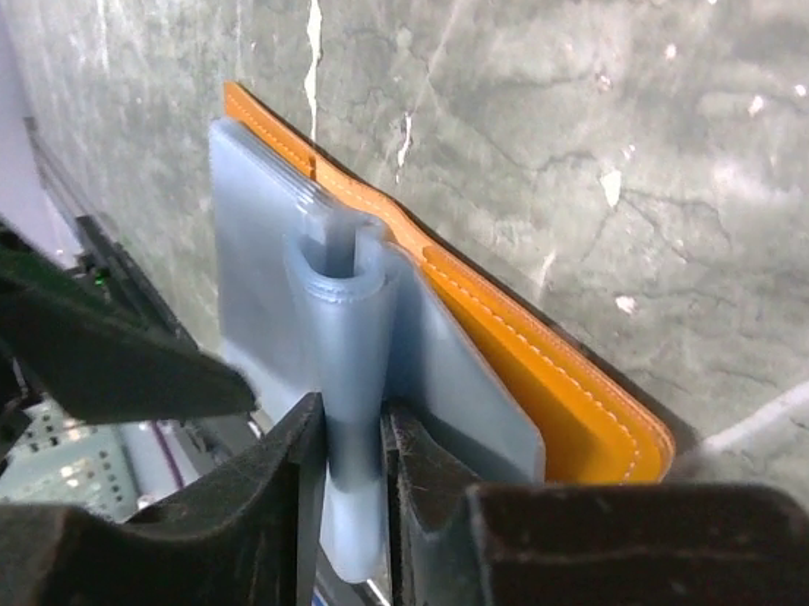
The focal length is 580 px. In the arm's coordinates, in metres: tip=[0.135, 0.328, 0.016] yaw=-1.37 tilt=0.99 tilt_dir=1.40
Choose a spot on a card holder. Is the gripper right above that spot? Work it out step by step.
Card holder: at (603, 438)
Spot straight below the gripper: (392, 389)
Gap right in the picture ~ 0.060 m
Gap up in the picture ~ 0.030 m (measured in the arm's xy plane; from this camera angle, the point appears below the landing spot)
Picture right, in the arm's axes = (cos(yaw), sin(yaw)) = (cos(-1.37), sin(-1.37)) = (0.199, -0.980)
Picture up, in the arm's axes = (-sin(yaw), cos(yaw)) = (0.980, 0.199)
Move = gap right * picture right + gap up * picture up = 0.060 * (0.199, -0.980) + 0.030 * (0.980, 0.199) = (0.041, -0.053) m
Target = tip + move = (0.135, 0.328) + (0.041, -0.053) = (0.176, 0.275) m
Length of the move = sqrt(0.041**2 + (-0.053)**2) = 0.067 m
Lined up (within 0.02 m)? 0.067 >= 0.02, so no
